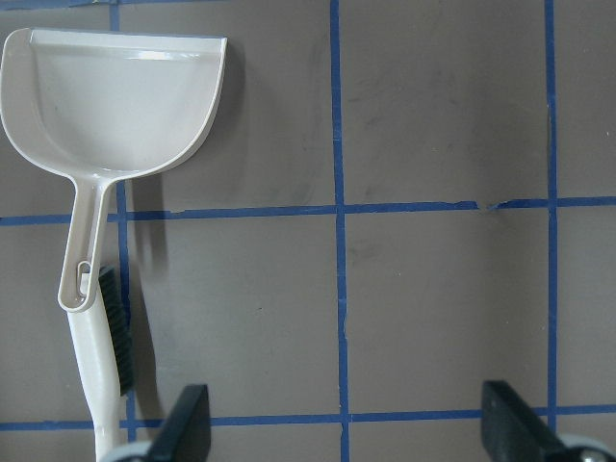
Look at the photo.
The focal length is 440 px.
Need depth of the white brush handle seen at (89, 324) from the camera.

45 centimeters.

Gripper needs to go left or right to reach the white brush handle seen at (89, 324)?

Left.

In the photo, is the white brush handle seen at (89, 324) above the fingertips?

Yes.

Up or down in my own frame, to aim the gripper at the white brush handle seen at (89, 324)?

Down.

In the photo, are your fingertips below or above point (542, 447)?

Above.

